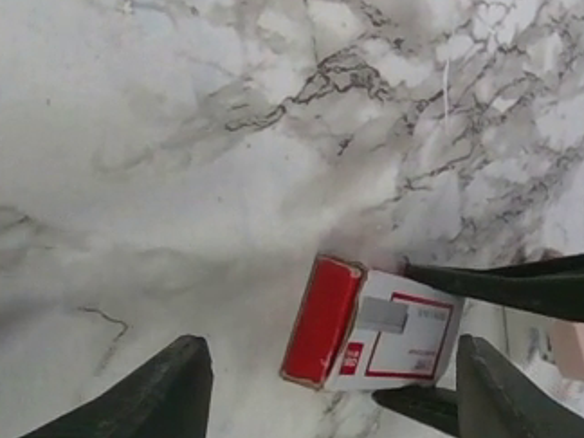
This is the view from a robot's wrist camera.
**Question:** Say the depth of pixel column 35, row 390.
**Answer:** Approximately 16.1 centimeters.

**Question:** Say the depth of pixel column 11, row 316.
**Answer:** Approximately 15.4 centimeters.

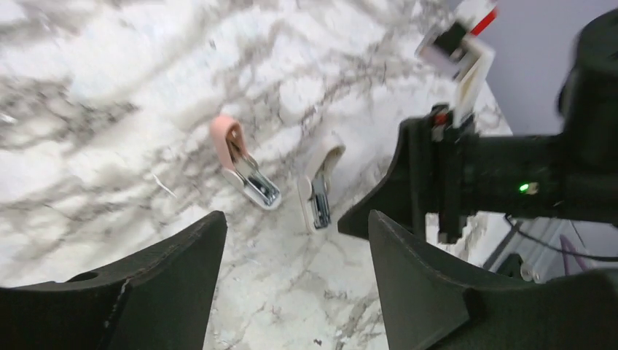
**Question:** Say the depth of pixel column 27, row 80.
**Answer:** Approximately 25.1 centimeters.

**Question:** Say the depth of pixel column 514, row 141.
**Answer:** Approximately 21.0 centimeters.

